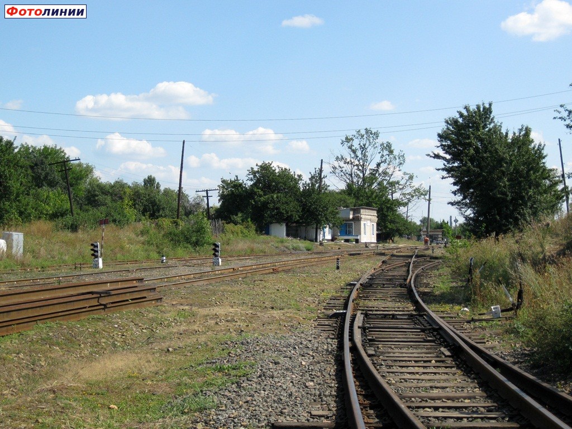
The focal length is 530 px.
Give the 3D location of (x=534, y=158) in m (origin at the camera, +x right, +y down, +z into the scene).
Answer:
(11.82, -2.64, 25.22)

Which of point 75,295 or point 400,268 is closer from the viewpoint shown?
point 75,295

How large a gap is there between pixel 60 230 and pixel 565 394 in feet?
107

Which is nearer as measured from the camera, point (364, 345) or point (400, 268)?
point (364, 345)

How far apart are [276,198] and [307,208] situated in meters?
3.93

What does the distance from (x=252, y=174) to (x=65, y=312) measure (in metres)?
53.3

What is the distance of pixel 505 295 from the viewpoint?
1233 centimetres

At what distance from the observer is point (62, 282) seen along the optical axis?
16719 millimetres

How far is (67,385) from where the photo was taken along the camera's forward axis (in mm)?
6453

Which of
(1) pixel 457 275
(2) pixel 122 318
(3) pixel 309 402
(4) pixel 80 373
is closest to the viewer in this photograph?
(3) pixel 309 402

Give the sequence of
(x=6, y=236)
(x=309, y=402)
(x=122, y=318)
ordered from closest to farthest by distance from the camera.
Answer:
(x=309, y=402) → (x=122, y=318) → (x=6, y=236)

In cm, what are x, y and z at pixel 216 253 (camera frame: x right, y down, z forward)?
(-328, 186, 2503)

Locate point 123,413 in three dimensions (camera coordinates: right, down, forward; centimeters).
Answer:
(-170, 208, 555)

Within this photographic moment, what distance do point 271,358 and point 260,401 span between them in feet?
6.34

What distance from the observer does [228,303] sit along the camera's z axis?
13.5m

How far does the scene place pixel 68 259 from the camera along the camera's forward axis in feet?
86.2

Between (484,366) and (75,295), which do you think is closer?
(484,366)

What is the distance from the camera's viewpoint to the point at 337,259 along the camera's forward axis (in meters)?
24.7

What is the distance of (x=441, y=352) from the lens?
26.1 feet

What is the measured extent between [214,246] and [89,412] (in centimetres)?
1951

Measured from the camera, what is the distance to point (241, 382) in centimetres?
642

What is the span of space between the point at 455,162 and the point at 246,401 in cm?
2754

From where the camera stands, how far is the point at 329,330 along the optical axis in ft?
32.6
